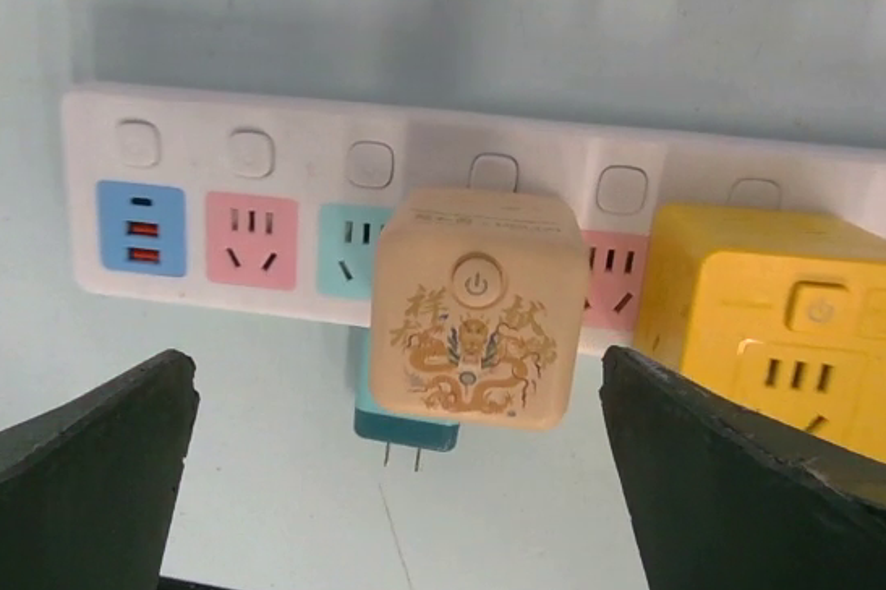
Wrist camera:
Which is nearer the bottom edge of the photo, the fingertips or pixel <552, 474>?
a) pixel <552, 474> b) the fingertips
a) pixel <552, 474>

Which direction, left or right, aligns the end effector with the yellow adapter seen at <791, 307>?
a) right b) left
a) right

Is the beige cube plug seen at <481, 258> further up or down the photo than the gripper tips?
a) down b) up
b) up

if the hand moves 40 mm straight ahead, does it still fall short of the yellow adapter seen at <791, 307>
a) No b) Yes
a) No

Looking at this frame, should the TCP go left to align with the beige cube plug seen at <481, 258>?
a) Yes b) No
b) No

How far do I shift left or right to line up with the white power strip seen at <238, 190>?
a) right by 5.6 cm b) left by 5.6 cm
b) left by 5.6 cm

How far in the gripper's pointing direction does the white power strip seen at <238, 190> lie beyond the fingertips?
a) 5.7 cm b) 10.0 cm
b) 10.0 cm

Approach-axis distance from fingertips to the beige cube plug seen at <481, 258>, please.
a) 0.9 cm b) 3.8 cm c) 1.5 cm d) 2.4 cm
b) 3.8 cm

